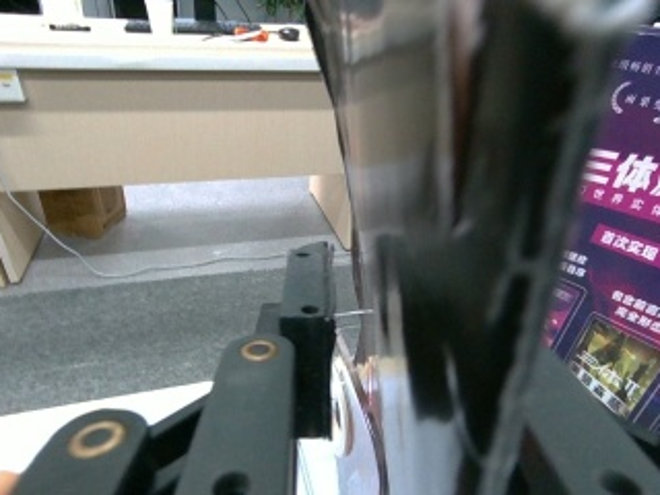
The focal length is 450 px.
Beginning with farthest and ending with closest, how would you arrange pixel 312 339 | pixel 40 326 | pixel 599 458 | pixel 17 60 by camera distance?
pixel 40 326 → pixel 17 60 → pixel 312 339 → pixel 599 458

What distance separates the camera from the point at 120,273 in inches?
61.24

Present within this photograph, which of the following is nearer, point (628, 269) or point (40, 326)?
point (628, 269)

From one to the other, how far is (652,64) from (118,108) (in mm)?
1337

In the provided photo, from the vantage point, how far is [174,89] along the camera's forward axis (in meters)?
1.28

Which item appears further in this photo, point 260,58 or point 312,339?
point 260,58

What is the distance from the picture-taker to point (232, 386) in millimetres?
65

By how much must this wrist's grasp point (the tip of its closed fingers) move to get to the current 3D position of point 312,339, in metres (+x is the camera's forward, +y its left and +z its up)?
(-0.031, 0.012, -0.009)

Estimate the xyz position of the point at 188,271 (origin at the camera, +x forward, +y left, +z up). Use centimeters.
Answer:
(161.1, 51.1, -8.6)

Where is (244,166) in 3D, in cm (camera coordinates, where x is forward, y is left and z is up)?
(147.6, 28.3, 26.9)

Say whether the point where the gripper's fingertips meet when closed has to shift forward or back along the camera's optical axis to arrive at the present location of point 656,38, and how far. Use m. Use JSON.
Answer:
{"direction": "forward", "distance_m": 0.081}

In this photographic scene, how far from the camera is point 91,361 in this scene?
1.21m

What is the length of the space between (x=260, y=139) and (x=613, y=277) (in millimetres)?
1327

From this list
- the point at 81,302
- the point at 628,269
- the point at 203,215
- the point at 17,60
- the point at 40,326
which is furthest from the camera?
the point at 203,215

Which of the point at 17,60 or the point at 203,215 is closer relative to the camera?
the point at 17,60

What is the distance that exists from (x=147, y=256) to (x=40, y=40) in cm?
77.7

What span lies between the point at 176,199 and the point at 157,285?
0.68 metres

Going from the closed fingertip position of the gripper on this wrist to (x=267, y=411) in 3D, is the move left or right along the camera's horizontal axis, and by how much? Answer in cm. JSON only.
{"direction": "left", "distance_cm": 1.7}

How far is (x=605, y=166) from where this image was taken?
21.8 cm

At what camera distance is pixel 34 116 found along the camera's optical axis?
3.968 ft

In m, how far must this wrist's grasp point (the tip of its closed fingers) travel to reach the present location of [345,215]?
1.69

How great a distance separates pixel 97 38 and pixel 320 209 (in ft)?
3.74

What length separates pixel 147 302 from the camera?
144.3 cm

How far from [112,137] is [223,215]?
730 millimetres

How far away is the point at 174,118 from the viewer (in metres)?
1.32

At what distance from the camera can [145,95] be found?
1263 mm

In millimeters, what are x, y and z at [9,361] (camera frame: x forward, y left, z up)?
(1174, 856, -305)
